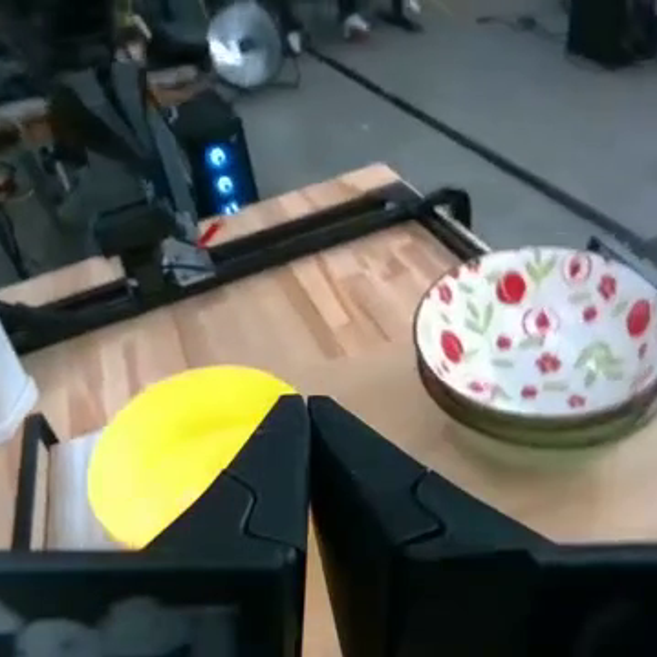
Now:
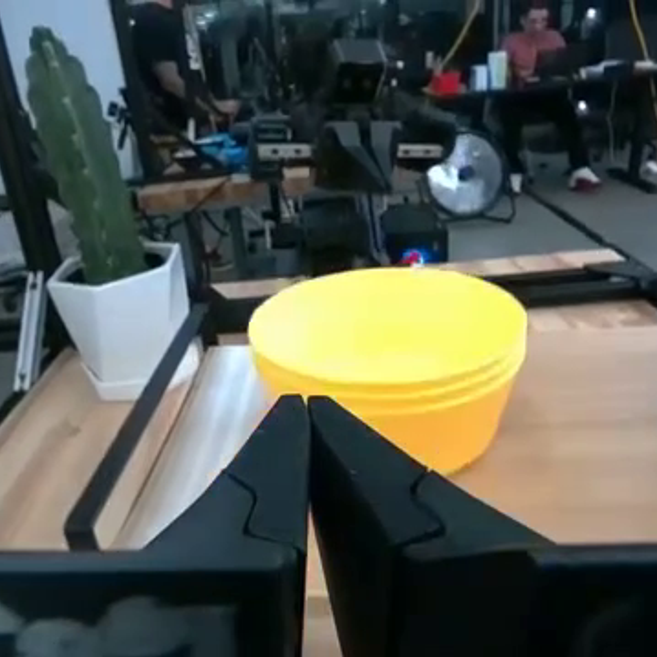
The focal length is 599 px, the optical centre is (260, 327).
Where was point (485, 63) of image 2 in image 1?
out of view
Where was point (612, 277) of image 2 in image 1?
[387, 203]
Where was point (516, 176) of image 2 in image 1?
[294, 34]
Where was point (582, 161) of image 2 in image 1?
[351, 6]
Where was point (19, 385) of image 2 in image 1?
out of view
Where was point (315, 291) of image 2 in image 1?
[137, 414]
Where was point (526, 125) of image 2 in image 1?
out of view
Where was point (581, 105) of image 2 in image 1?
out of view
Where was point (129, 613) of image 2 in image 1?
on the gripper
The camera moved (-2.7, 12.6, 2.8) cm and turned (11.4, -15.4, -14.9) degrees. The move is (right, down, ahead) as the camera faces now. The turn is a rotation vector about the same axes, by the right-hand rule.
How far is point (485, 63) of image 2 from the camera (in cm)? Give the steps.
Same point in image 1: out of view, so can't triangulate
Depth ≈ 360.5 cm
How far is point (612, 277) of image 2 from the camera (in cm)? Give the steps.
Same point in image 1: (387, 203)
Lens distortion: small
Without the rotation = (387, 203) rotated by (-11.4, 15.4, 14.9) degrees = (580, 379)
Parallax in y = 379 - 277 = 102 px
Pixels from centre = 379 - 327 = 52 px
Depth = (focal length · move down - pixels from centre · move ahead) / parallax = (599 · 12.6 - 52 · 2.8) / 102 = (7547.4 - 145.6) / 102 = 7401.8 / 102 = 72.6 cm
